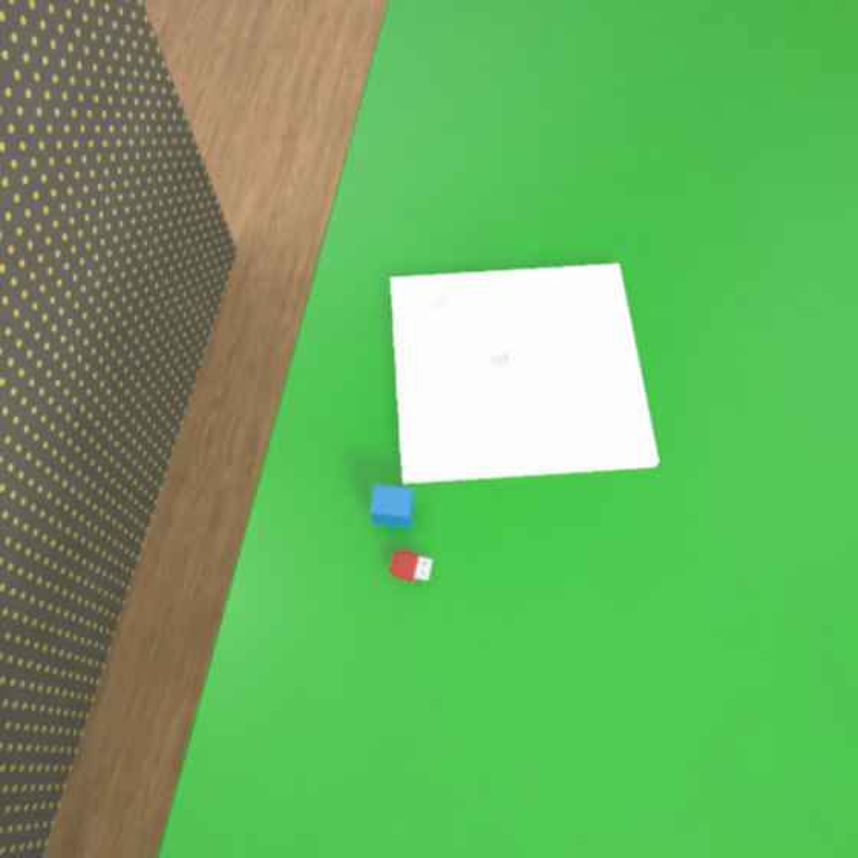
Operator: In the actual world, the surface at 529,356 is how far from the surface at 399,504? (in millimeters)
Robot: 154 mm
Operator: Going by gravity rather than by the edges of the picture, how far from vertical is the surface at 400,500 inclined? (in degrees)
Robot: 90 deg
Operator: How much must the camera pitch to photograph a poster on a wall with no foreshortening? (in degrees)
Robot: 66 deg
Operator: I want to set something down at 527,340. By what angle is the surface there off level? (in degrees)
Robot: 0 deg
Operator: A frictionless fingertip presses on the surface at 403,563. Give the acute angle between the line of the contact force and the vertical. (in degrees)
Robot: 3 deg
